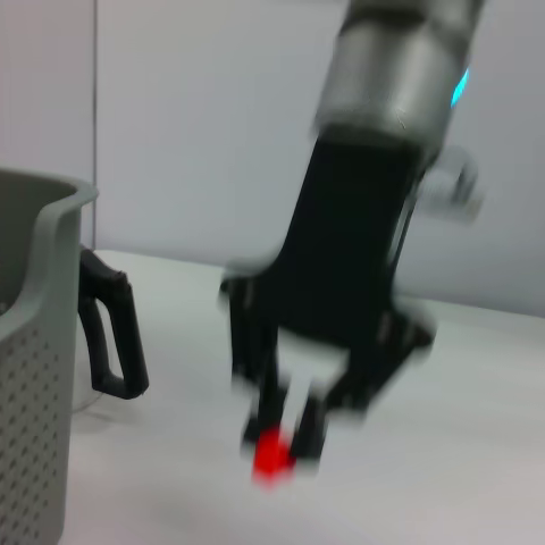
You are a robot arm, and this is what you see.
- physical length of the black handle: 101 millimeters
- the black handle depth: 464 millimeters
